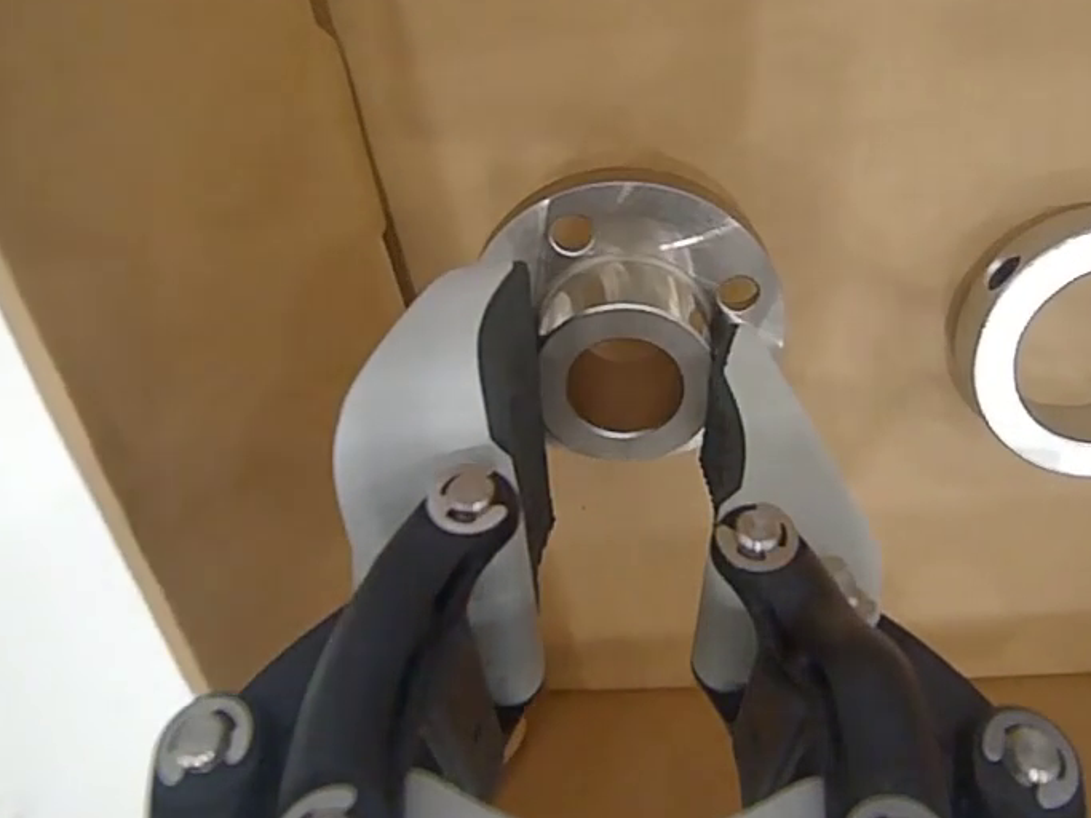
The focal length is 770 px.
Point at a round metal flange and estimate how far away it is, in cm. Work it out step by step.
Pixel: (634, 267)
Edges: (541, 347), (771, 263)
Span in the image = √((771 − 541)² + (347 − 263)²) = 245 px
Physical span ≈ 4.2 cm
Distance from the camera = focal length × physical span / span in the image = 770 × 4.2 / 245 = 13.2 cm
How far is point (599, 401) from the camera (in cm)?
13.5
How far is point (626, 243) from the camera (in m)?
0.128
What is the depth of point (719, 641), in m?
0.092
